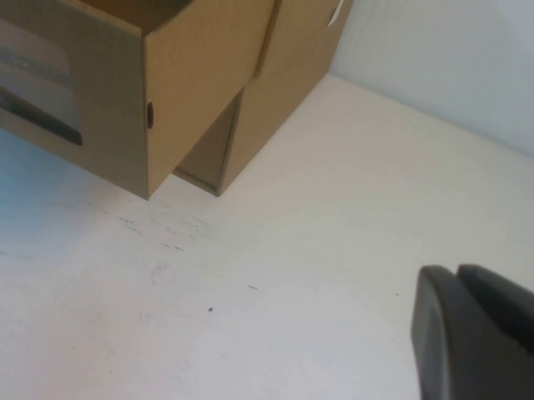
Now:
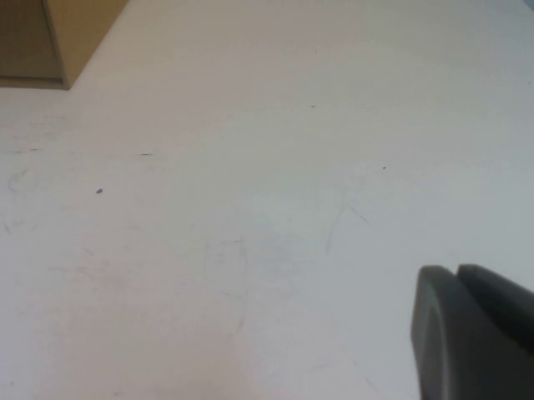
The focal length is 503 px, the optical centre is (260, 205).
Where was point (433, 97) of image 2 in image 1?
hidden
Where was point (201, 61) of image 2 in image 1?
[325, 207]
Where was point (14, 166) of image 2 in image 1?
[160, 258]
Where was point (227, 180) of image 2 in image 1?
[303, 341]
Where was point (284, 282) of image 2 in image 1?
out of view
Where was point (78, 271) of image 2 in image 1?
[176, 379]
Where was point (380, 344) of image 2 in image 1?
out of view
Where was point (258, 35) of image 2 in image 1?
[379, 197]
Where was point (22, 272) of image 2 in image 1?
[140, 362]
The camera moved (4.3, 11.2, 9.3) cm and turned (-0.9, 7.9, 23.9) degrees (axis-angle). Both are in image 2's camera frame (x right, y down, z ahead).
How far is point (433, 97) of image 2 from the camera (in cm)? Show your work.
In image 1: hidden, so can't triangulate
Estimated depth ≈ 41.4 cm
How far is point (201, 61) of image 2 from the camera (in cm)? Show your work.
In image 1: (325, 207)
Lens distortion: small
With the camera's turn undone = (325, 207) rotated by (0.9, -7.9, -23.9) degrees = (251, 187)
Disparity in y = 187 - 61 = 126 px
Pixels from centre = 187 - 205 = -18 px
Depth = (focal length · move down - pixels from centre · move ahead) / disparity = (503 · 11.2 - (-18) · 9.3) / 126 = (5633.6 - (-167.4)) / 126 = 5801 / 126 = 46.0 cm
